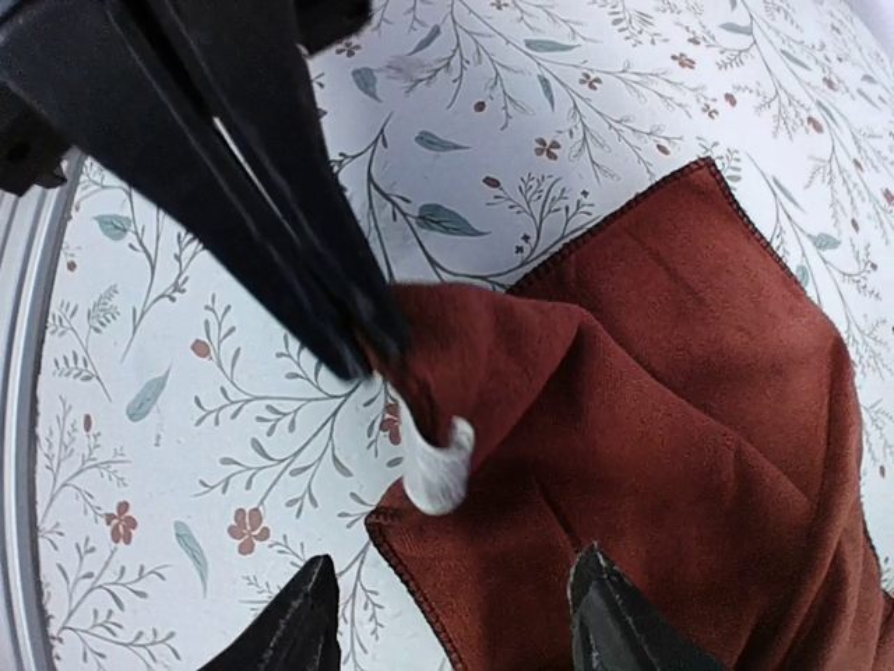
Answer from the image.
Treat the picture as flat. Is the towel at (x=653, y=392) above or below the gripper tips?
above
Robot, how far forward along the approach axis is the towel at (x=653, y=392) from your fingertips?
7.6 cm
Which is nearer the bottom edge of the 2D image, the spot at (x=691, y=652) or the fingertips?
the spot at (x=691, y=652)
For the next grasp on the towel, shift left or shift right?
right
